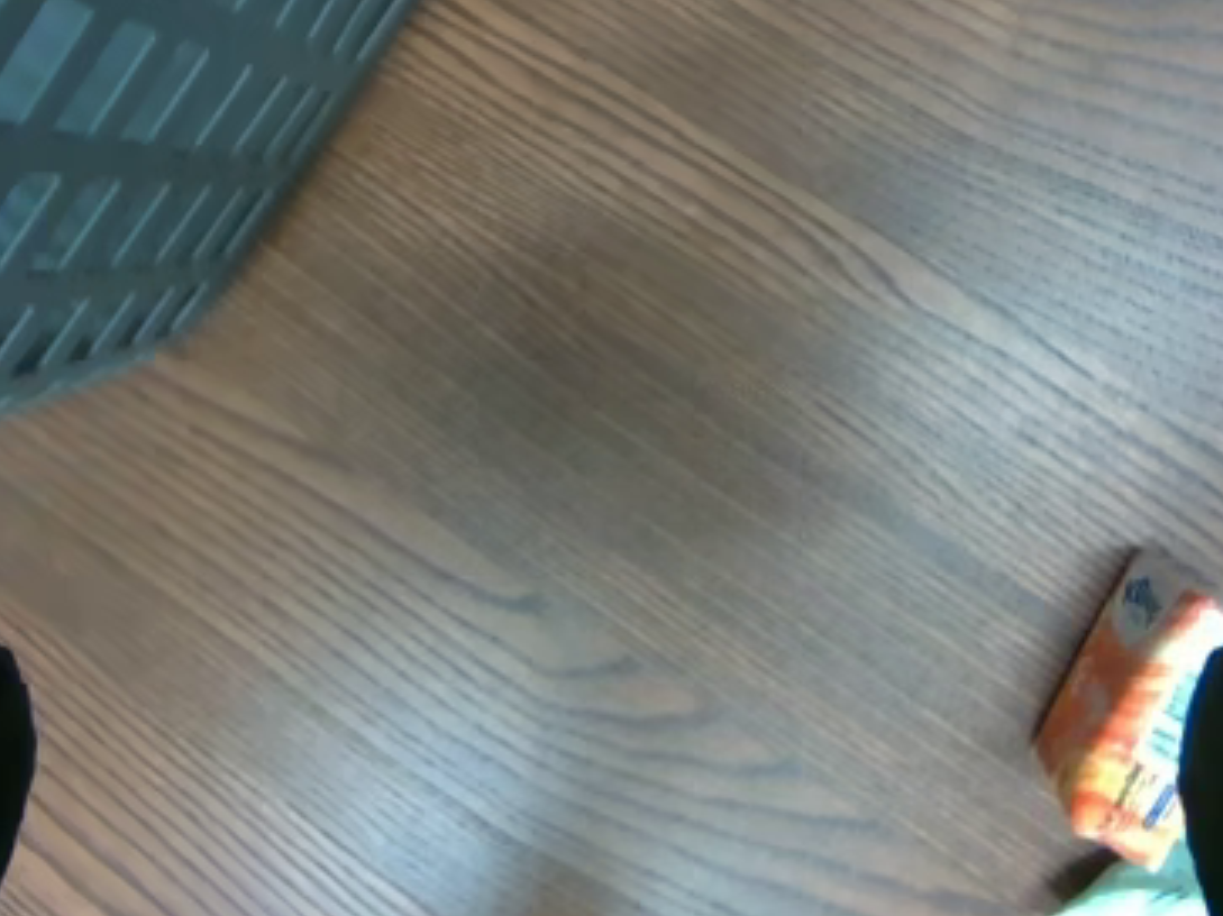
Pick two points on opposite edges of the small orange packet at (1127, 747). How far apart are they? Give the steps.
Physical size ≈ 7.4 cm
Edges: (1078, 834), (1212, 600)
Size in pixels = √((1212 - 1078)² + (834 - 600)²) = 270 px
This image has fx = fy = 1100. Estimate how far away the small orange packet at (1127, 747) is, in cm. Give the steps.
Depth = focal length · physical size / size in pixels = 1100 · 7.4 / 270 = 30.1 cm
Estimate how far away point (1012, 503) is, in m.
0.347
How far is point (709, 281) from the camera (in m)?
0.360
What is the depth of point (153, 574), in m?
0.400
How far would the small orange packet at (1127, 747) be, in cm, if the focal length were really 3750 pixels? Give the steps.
Depth = focal length · physical size / size in pixels = 3750 · 7.4 / 270 = 102.8 cm
